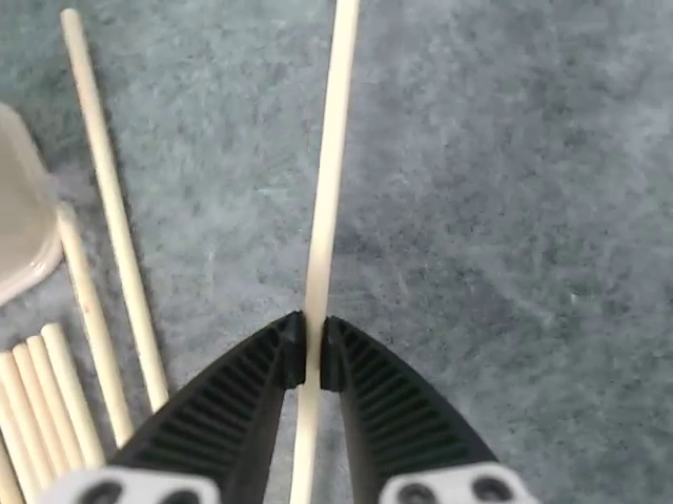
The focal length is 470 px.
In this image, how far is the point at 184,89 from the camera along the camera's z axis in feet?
0.56

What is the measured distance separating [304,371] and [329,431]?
0.03 m

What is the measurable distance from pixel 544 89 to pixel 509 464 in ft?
0.37

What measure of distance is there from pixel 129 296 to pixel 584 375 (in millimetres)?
144

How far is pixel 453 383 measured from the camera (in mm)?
141

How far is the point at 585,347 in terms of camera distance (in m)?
0.14

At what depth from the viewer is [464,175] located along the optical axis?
147mm

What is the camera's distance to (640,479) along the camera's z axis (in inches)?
5.05

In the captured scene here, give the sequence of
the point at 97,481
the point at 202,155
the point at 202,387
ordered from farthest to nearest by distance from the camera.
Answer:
the point at 202,155 > the point at 202,387 > the point at 97,481

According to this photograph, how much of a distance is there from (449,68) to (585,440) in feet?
0.39

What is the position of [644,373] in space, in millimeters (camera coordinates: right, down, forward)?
(82, 33, 131)

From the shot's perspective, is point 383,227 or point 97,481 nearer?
point 97,481

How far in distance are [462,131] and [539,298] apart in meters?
0.06

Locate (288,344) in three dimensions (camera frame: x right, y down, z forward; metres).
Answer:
(-0.014, 0.023, 0.118)

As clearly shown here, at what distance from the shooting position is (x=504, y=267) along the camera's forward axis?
14.1 cm

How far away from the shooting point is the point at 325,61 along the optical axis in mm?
160

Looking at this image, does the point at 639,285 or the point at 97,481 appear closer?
the point at 97,481

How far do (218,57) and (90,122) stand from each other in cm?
5.1

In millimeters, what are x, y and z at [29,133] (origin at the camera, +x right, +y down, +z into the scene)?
(-119, -45, 179)

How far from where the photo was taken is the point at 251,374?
0.348ft

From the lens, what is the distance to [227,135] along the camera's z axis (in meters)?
0.16

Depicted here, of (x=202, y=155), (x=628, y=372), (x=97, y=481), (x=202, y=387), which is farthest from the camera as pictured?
(x=202, y=155)

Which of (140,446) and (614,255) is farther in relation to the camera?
(614,255)
